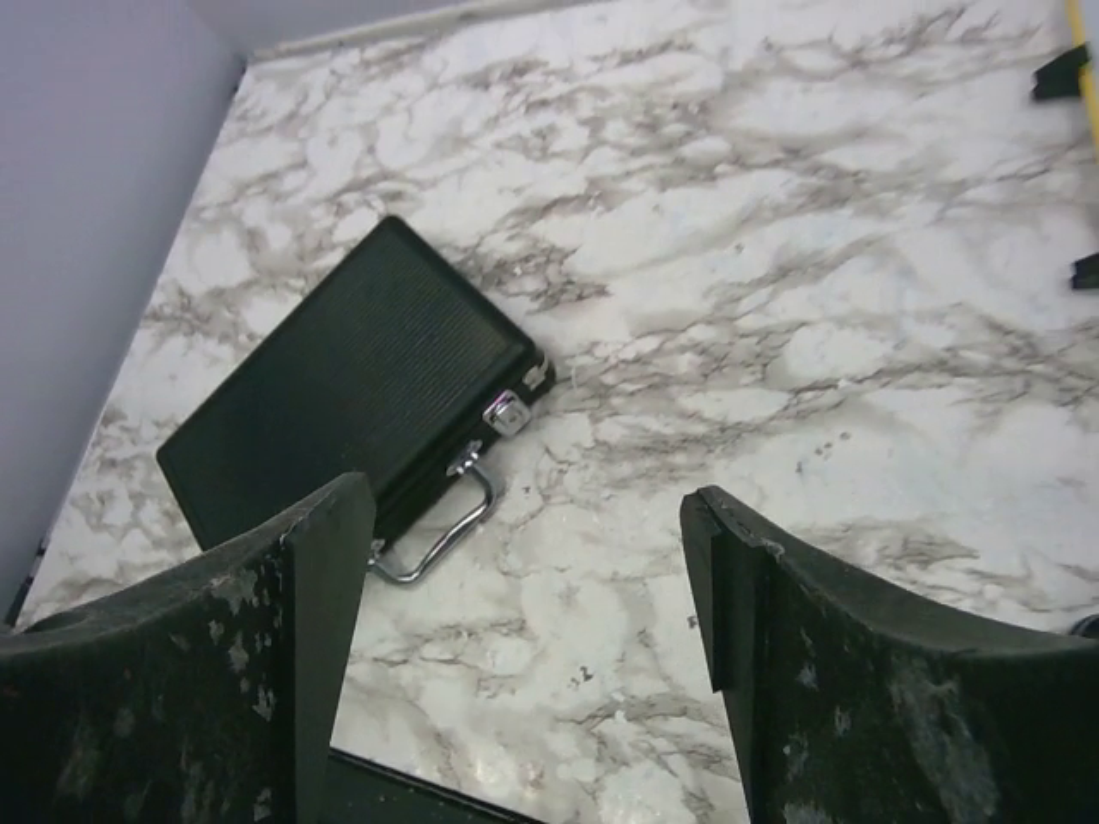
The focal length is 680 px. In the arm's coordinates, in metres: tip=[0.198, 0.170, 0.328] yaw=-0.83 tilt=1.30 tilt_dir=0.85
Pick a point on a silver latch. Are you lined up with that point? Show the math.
Silver latch: at (505, 412)
Where the gripper would land if it went straight down: (730, 633)
Gap right in the picture ~ -0.136 m
Gap up in the picture ~ 0.156 m
Picture right, in the arm's axes = (cos(yaw), sin(yaw)) = (cos(-0.83), sin(-0.83)) = (0.675, -0.738)
Picture up, in the arm's axes = (-sin(yaw), cos(yaw)) = (0.738, 0.675)
Move = gap right * picture right + gap up * picture up = -0.136 * (0.675, -0.738) + 0.156 * (0.738, 0.675) = (0.023, 0.206) m
Target = tip + move = (0.198, 0.170) + (0.023, 0.206) = (0.221, 0.376) m
Length of the move = sqrt(0.023**2 + 0.206**2) = 0.207 m
Lined up (within 0.02 m)? 0.207 >= 0.02, so no
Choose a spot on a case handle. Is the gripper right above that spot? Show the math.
Case handle: at (464, 467)
Where the gripper would land if it went straight down: (730, 633)
Gap right in the picture ~ -0.174 m
Gap up in the picture ~ 0.122 m
Picture right, in the arm's axes = (cos(yaw), sin(yaw)) = (cos(-0.83), sin(-0.83)) = (0.675, -0.738)
Picture up, in the arm's axes = (-sin(yaw), cos(yaw)) = (0.738, 0.675)
Move = gap right * picture right + gap up * picture up = -0.174 * (0.675, -0.738) + 0.122 * (0.738, 0.675) = (-0.027, 0.211) m
Target = tip + move = (0.198, 0.170) + (-0.027, 0.211) = (0.171, 0.381) m
Length of the move = sqrt((-0.027)**2 + 0.211**2) = 0.213 m
Lined up (within 0.02 m)? 0.213 >= 0.02, so no
